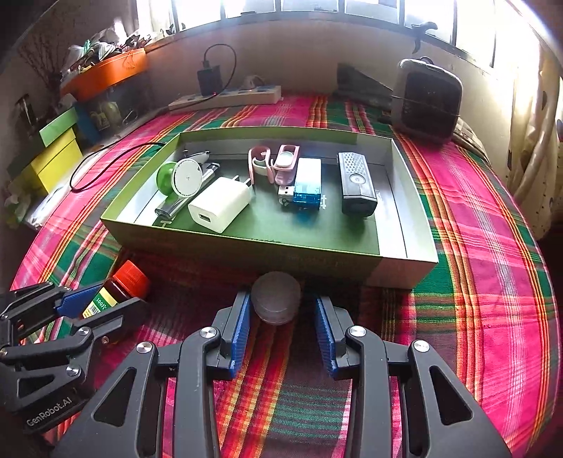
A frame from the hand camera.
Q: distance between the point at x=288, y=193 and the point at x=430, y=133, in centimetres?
27.9
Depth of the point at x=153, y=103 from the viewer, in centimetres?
48.6
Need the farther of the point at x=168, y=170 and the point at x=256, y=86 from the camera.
point at x=256, y=86
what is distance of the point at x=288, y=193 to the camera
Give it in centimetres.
17.4
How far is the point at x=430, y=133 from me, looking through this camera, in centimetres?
25.5
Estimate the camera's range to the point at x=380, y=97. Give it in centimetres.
35.2
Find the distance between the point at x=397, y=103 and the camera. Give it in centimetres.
25.5
